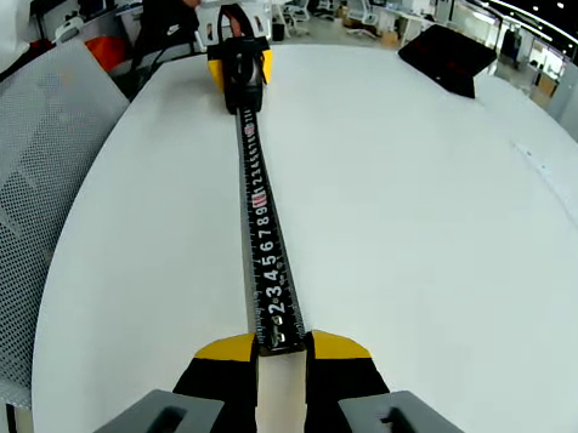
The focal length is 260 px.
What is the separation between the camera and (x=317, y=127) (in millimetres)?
263

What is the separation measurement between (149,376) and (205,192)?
14.5 centimetres

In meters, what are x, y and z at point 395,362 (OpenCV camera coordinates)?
(0.060, 0.083, 0.121)

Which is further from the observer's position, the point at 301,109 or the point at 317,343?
the point at 301,109

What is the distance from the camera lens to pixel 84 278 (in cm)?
14.1

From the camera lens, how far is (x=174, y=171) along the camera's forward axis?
21.8 centimetres

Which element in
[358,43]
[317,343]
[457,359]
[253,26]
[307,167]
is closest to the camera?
[317,343]

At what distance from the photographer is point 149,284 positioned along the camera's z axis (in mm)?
146

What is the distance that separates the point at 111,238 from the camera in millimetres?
166

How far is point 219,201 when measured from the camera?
0.20m

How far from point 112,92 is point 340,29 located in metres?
4.43

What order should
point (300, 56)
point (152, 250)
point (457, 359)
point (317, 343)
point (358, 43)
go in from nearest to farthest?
point (317, 343) → point (457, 359) → point (152, 250) → point (300, 56) → point (358, 43)

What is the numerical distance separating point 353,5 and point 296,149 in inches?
194.56

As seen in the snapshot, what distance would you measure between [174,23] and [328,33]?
3401mm

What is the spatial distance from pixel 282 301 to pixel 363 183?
0.413ft

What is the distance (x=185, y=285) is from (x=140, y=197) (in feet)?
0.33

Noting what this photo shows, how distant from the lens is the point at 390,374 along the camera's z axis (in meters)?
0.12

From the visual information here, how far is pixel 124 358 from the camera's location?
0.369ft

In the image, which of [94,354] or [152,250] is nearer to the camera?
[94,354]

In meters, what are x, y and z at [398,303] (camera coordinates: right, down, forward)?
(0.068, 0.055, 0.144)

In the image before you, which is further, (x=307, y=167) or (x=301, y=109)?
(x=301, y=109)

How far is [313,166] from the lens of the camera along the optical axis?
22.2 cm

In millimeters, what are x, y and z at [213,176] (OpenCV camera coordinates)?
(-65, -34, 214)
